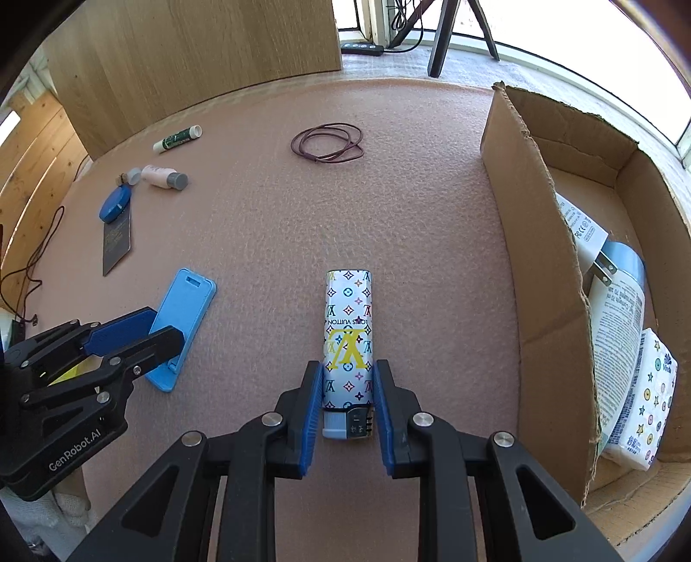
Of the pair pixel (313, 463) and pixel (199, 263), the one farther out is pixel (199, 263).
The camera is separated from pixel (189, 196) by nineteen centimetres.
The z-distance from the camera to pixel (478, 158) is sixteen centimetres.
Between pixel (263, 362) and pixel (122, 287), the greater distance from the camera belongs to pixel (122, 287).
